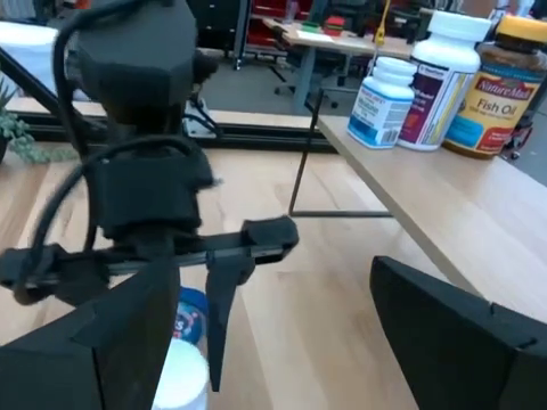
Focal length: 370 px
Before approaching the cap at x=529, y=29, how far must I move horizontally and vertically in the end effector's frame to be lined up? 26.5 cm right, then 9.2 cm up
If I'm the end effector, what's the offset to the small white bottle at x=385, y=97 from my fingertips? 13.1 cm right, then 3.0 cm up, then 27.5 cm forward
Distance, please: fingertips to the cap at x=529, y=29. 40.4 cm
